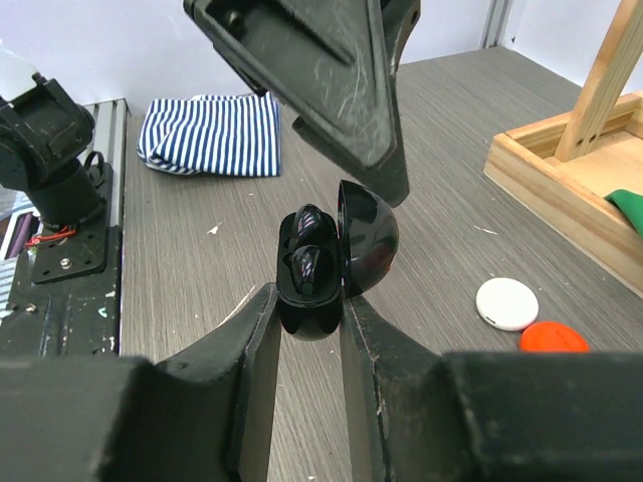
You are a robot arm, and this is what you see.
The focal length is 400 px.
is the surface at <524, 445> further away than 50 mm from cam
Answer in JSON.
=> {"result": false}
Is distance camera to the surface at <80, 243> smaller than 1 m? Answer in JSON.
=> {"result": true}
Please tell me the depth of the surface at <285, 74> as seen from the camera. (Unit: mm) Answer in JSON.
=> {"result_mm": 136}
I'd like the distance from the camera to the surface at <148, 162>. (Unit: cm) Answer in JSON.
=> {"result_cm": 49.6}
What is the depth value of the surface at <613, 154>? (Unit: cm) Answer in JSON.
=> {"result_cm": 48.4}
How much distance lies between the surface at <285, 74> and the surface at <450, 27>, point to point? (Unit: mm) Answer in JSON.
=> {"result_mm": 766}
